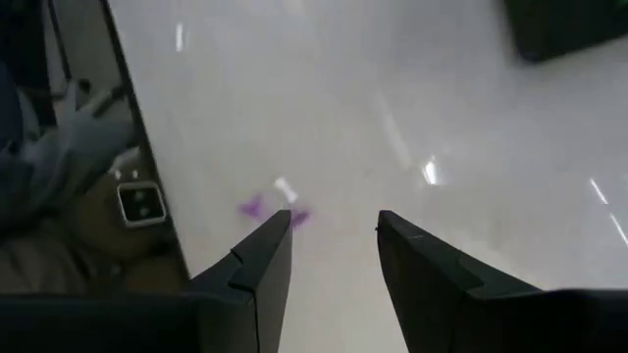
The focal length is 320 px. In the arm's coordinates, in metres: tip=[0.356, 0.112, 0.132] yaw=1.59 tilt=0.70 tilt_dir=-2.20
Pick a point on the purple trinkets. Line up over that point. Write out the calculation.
Purple trinkets: pixel (253, 207)
Where the gripper would land: (433, 208)
Gap right in the image ≈ -0.155 m
Gap up in the image ≈ -0.004 m
Image right, in the arm's axes = (cos(yaw), sin(yaw)) = (cos(1.59), sin(1.59)) = (-0.019, 1.000)
Image up, in the arm's axes = (-sin(yaw), cos(yaw)) = (-1.000, -0.019)
Move = gap right × image right + gap up × image up = -0.155 × (-0.019, 1.000) + (-0.004) × (-1.000, -0.019) = (0.007, -0.155) m
Target = tip + move = (0.356, 0.112) + (0.007, -0.155) = (0.363, -0.043) m
Distance to move = √(0.007² + (-0.155)²) = 0.155 m
Lined up before the move (within 0.02 m)? 0.155 ≥ 0.02, so no
